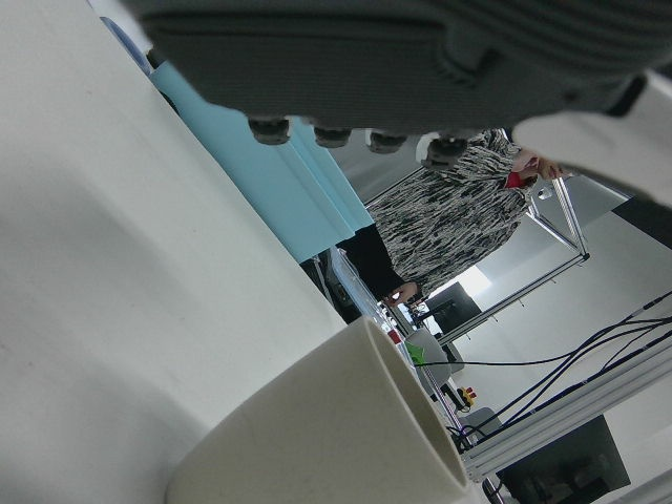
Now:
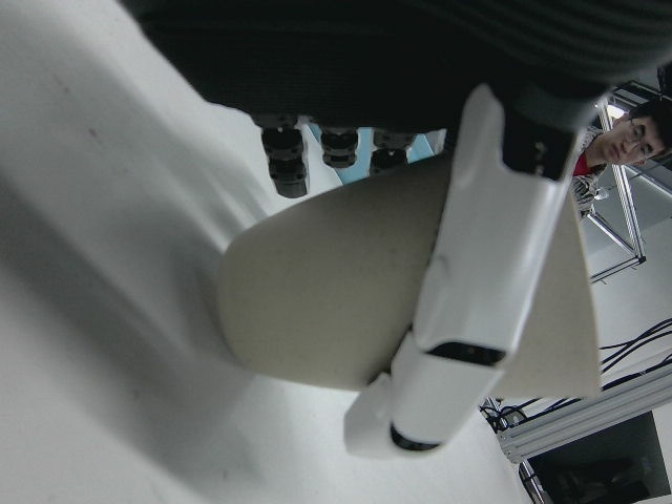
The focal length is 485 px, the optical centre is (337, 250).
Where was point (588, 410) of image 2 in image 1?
[542, 422]
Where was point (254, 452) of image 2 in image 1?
out of view
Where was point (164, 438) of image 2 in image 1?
out of view
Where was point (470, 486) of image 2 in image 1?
out of view
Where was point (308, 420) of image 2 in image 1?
out of view
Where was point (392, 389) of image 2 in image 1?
out of view
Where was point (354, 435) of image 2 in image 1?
out of view
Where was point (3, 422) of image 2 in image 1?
out of view
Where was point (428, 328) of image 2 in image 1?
out of view
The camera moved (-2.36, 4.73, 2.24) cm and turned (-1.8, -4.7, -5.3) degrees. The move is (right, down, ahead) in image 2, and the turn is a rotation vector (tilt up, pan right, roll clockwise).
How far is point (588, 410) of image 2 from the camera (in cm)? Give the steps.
Same point in image 1: (542, 422)
Lens distortion: small
Corrected for the turn = (542, 422) rotated by (1.8, 4.7, 5.3) degrees = (571, 432)
Parallax in y = 432 - 410 = 22 px
Pixels from centre = 432 - 250 = 182 px
Depth = (focal length · move down - pixels from centre · move ahead) / parallax = (485 · 4.73 - 182 · 2.24) / 22 = (2294.05 - 407.68) / 22 = 1886.37 / 22 = 85.7 cm
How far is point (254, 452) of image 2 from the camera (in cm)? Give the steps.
Same point in image 1: out of view, so can't triangulate
Depth by eye ≈ 15.2 cm
